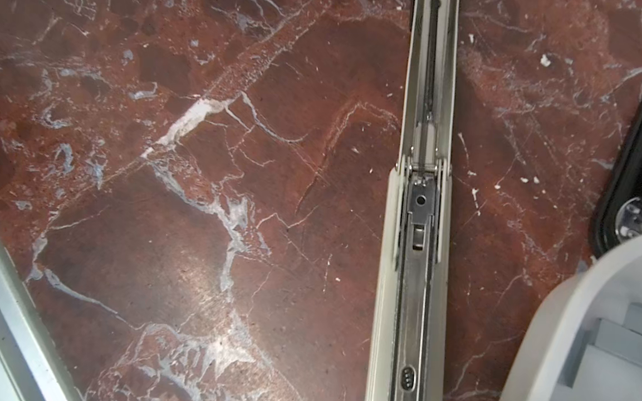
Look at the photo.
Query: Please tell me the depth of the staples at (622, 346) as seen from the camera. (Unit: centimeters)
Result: 15.0 centimeters
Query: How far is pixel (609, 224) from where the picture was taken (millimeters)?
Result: 161 millimeters
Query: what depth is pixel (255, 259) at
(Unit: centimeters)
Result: 20.1 centimeters
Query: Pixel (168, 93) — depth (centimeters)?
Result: 23.3 centimeters
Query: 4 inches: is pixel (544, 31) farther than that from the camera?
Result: yes
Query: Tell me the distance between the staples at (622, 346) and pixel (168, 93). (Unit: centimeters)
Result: 26.4 centimeters
